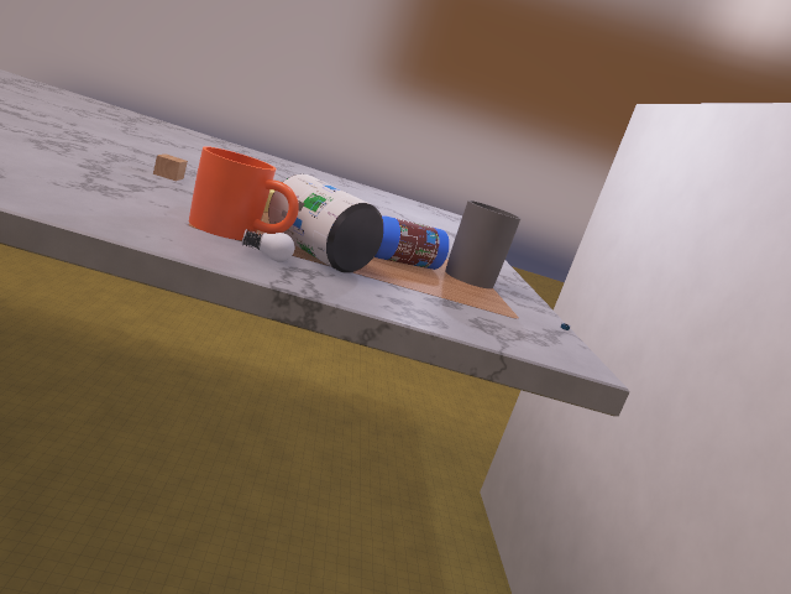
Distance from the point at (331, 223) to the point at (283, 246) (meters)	0.05 metres
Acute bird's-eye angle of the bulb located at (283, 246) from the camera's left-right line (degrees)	5 degrees
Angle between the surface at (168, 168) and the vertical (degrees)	0 degrees
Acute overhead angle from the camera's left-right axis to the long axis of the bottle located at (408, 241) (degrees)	27 degrees
